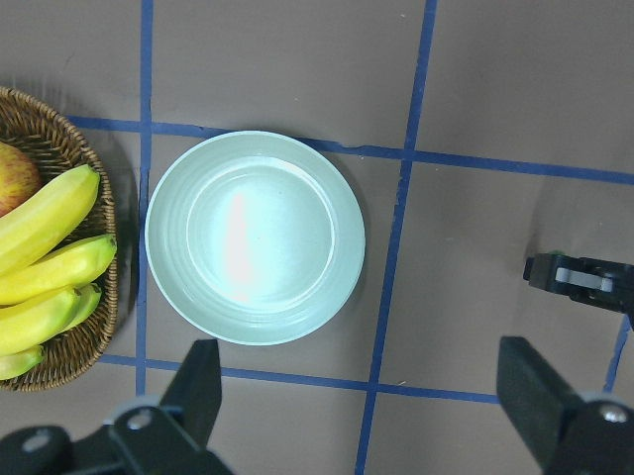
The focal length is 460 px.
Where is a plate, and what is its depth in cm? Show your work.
Position in the image: (256, 235)
Endpoints: (176, 160), (332, 316)
Size in pixels = √((332 − 176)² + (316 − 160)²) = 221 px
Real size ≈ 19.7 cm
Distance = focal length × real size / size in pixels = 460 × 19.7 / 221 = 41.0 cm
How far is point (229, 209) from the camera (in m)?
0.426
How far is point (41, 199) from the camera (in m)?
0.364
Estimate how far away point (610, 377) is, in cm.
47.2
